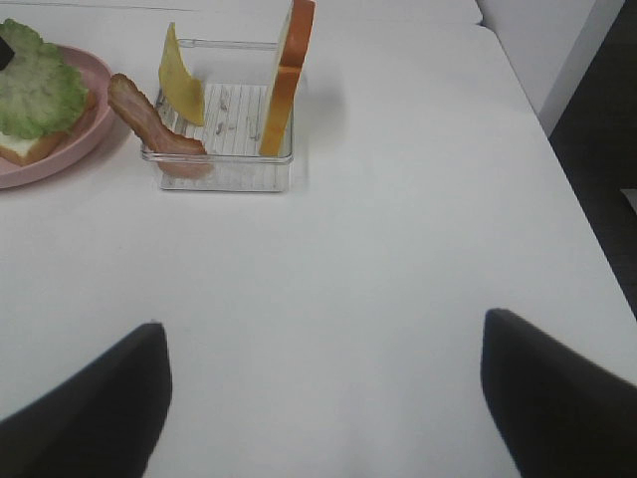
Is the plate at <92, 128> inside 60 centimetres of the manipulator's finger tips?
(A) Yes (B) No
A
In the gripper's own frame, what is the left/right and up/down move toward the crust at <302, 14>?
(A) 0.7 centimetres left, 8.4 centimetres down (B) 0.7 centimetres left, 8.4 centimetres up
B
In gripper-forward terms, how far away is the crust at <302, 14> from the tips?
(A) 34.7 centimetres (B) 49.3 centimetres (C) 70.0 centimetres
A
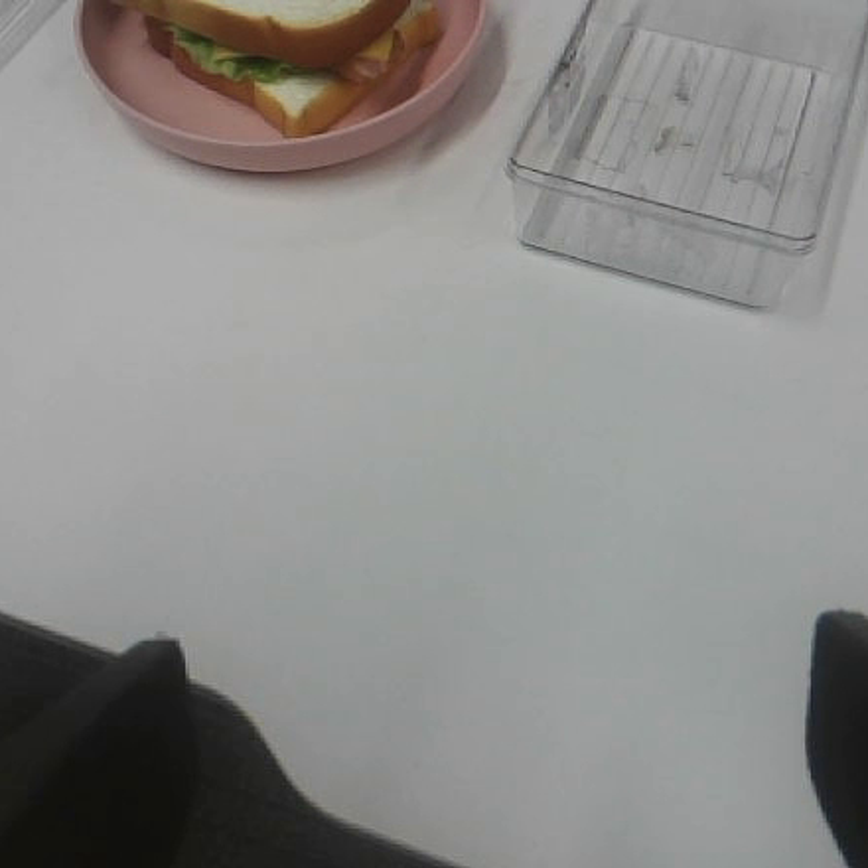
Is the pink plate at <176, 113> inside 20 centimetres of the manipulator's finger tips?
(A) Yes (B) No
B
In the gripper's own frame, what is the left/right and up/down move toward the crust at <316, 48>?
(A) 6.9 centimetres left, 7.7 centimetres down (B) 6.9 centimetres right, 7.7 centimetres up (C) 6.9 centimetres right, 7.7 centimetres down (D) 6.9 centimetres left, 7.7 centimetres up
D
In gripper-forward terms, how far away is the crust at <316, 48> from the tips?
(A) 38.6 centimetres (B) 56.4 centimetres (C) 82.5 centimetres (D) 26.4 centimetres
A
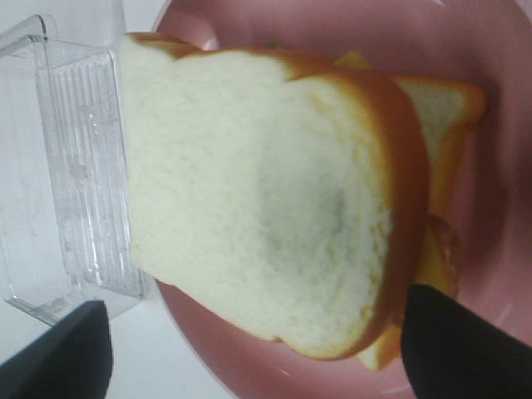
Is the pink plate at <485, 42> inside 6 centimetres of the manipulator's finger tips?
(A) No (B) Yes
A
